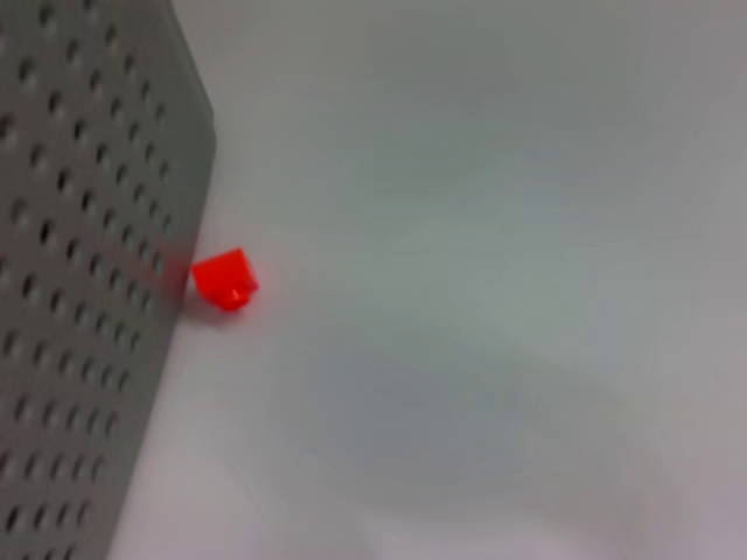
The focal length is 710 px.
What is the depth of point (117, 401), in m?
0.175
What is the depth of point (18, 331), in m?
0.126
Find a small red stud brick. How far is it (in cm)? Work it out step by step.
Location: (224, 277)
Edge pixels: (215, 257), (237, 310)
Size in pixels = sqrt((237 - 215)^2 + (310 - 257)^2) = 57 px
Physical size: about 1.8 cm
Distance from the camera = focal length * physical size / size in pixels = 710 * 1.8 / 57 = 22.4 cm
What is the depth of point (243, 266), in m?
0.207
